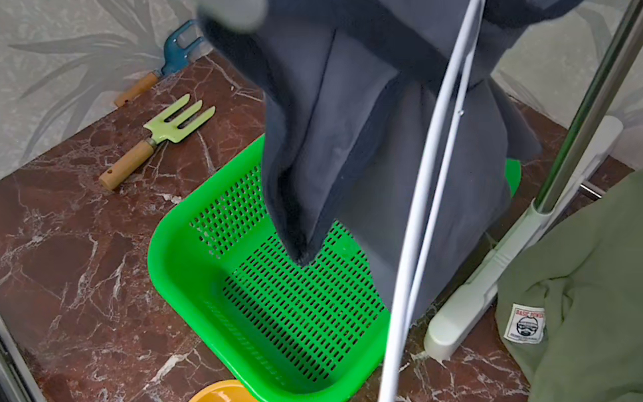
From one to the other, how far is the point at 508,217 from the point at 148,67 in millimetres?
640

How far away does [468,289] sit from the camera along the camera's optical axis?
0.465m

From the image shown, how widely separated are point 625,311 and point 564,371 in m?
0.089

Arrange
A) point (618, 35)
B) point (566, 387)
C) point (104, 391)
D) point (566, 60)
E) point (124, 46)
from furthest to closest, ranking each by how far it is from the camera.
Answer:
point (124, 46) > point (566, 60) > point (104, 391) > point (566, 387) > point (618, 35)

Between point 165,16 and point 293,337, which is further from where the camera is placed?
point 165,16

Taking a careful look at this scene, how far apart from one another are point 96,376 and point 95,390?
14 millimetres

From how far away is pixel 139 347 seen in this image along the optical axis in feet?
1.696

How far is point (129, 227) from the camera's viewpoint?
2.002ft

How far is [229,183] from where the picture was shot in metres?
0.516

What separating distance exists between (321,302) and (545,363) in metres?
0.247

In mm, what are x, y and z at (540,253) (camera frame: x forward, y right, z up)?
(476, 244, -55)

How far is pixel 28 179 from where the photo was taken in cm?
67.5

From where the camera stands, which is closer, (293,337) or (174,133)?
(293,337)

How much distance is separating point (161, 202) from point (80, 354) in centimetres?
19.9

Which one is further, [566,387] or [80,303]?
[80,303]

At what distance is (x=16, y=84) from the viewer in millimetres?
696

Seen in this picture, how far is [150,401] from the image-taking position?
483 millimetres

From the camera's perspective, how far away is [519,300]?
450mm

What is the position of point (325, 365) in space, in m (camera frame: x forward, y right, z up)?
(0.476, 0.005, -0.166)

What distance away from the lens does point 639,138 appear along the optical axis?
58.0cm

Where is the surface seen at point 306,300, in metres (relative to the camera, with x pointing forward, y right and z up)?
(0.522, -0.016, -0.109)

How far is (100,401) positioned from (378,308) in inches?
12.30

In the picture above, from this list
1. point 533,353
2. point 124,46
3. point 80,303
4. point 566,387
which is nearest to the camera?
point 566,387
